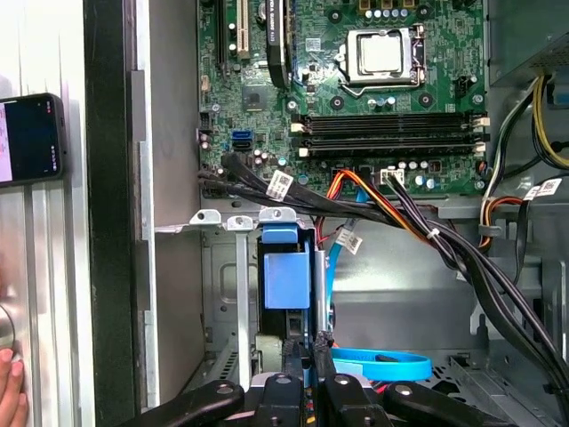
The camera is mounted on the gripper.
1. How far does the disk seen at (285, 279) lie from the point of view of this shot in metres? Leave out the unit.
0.165
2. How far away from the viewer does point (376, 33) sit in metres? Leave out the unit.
0.295
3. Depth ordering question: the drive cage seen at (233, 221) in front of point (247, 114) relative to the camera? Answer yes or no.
Yes.
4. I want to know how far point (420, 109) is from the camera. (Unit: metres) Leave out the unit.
0.297
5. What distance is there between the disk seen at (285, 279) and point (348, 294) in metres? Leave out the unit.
0.171
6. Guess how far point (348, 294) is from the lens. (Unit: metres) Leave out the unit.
0.321
